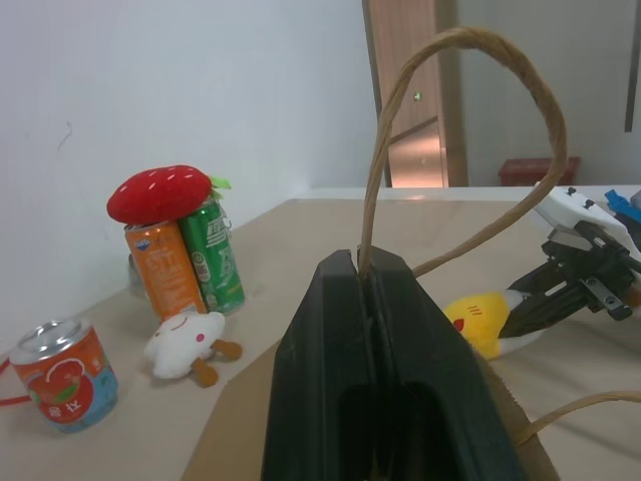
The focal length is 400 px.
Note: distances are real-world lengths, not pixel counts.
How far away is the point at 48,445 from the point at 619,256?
0.473 meters

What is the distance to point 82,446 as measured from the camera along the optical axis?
329 mm

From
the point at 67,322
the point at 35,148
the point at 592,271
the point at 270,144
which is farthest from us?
the point at 270,144

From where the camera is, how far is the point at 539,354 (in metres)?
0.324

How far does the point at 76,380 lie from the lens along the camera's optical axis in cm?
34.1

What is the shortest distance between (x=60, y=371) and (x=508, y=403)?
381mm

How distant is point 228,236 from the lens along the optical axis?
494 mm

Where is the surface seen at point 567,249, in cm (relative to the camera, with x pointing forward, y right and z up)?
(28.6, 18.0, -0.6)

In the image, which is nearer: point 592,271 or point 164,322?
point 592,271

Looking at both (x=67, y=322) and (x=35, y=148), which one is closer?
(x=67, y=322)

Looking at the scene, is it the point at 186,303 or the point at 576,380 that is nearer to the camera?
the point at 576,380

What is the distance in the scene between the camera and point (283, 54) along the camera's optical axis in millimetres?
891

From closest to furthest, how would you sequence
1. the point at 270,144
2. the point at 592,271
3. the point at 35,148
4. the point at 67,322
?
the point at 592,271
the point at 67,322
the point at 35,148
the point at 270,144

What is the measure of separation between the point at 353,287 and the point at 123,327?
1.715 feet

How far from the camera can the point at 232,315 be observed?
1.601ft

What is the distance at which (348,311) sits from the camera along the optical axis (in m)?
0.067

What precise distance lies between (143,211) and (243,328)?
16.9cm

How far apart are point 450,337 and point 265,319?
0.420 m

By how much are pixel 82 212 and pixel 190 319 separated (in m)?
0.292

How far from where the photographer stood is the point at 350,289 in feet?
0.238

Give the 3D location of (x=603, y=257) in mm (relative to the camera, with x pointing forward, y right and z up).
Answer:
(268, 194, -11)

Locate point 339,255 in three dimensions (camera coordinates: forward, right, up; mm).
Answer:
(89, 4, -3)

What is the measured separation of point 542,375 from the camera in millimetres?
303
